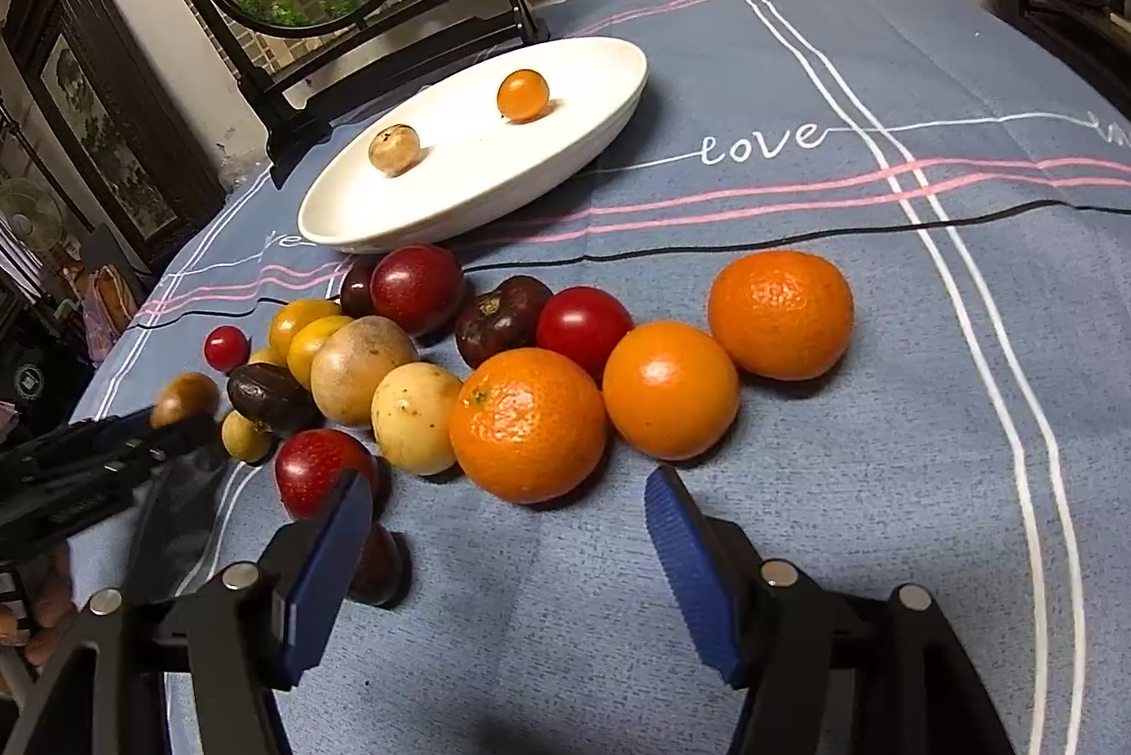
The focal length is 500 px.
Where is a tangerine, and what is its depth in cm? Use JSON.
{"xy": [778, 309], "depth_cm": 11.8}
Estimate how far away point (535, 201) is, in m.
0.26
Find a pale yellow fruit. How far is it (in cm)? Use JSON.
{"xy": [416, 397], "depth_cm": 15.6}
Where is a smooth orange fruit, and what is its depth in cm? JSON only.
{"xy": [528, 431], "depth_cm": 12.9}
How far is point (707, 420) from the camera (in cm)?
12.0
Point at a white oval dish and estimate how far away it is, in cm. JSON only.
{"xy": [483, 166], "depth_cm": 30.8}
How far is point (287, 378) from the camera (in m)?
0.21
